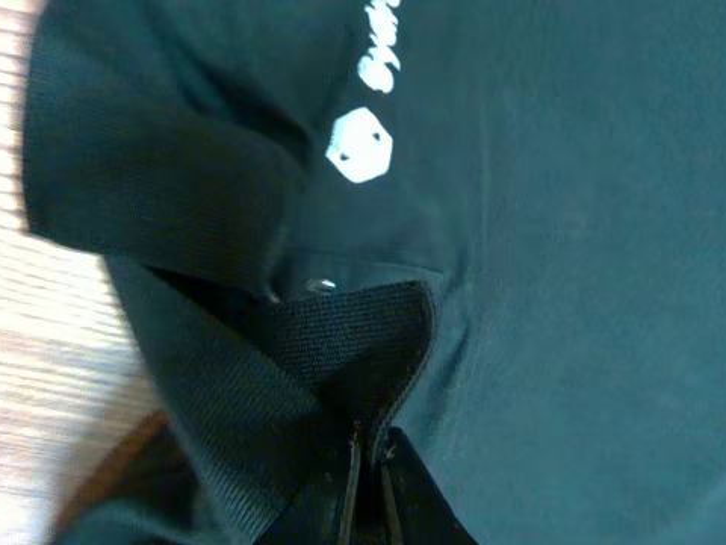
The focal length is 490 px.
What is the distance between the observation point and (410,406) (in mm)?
211

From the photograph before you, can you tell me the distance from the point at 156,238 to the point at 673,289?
220 millimetres

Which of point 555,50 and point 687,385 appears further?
point 687,385

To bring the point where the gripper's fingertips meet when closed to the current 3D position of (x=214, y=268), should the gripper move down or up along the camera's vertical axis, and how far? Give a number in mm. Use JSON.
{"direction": "up", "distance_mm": 35}

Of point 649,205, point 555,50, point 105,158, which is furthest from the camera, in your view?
point 649,205

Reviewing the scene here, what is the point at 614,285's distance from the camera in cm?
21.5

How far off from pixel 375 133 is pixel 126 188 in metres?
0.090

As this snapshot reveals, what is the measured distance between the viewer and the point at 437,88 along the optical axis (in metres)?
0.187

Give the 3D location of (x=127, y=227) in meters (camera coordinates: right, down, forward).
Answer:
(-0.081, -0.015, 0.171)

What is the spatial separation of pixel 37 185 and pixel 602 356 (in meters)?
0.239

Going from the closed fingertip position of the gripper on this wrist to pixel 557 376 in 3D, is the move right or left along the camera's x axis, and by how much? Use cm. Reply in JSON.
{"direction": "right", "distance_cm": 8.7}

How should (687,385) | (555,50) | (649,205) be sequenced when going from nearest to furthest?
(555,50) < (649,205) < (687,385)

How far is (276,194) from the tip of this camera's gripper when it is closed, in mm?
111

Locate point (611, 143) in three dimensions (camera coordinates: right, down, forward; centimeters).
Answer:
(10.4, -5.4, 20.2)

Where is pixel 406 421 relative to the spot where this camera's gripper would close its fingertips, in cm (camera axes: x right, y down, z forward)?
(1.8, 3.1, 11.7)

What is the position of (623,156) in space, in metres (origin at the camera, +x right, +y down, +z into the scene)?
(0.110, -0.049, 0.204)

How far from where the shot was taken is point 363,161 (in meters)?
0.185

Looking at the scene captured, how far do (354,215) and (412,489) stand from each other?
13.3cm

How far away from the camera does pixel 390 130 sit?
185 mm

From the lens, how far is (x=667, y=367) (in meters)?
0.227

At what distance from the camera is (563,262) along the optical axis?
20.9 centimetres

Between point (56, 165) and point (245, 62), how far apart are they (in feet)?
0.245

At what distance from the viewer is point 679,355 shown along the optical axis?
0.227 m

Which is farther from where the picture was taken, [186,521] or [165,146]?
[186,521]

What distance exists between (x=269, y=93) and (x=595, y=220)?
14.3cm

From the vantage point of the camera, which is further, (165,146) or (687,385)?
(687,385)

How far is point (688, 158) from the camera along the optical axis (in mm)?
208
